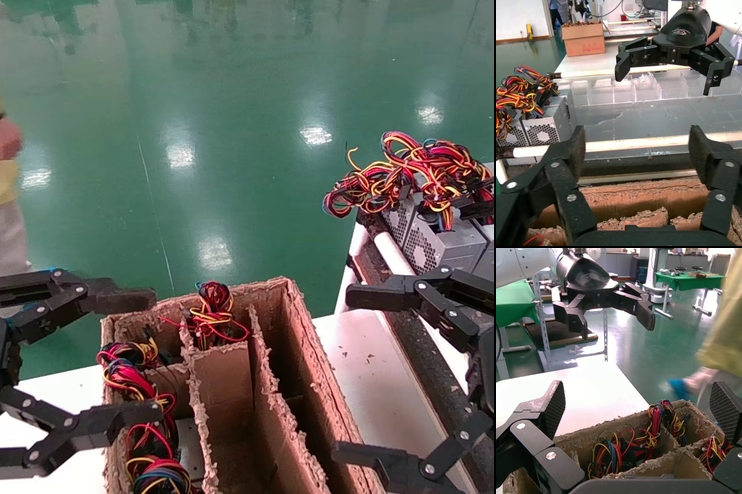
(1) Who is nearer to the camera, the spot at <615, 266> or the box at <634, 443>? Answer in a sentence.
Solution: The box at <634, 443> is closer.
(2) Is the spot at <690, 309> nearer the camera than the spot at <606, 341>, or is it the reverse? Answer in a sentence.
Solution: The spot at <606, 341> is closer to the camera.
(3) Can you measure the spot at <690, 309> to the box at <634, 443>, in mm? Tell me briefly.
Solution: roughly 3958 mm
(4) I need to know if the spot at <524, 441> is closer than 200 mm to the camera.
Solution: Yes
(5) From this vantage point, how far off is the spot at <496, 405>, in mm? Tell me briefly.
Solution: Looks like 876 mm.
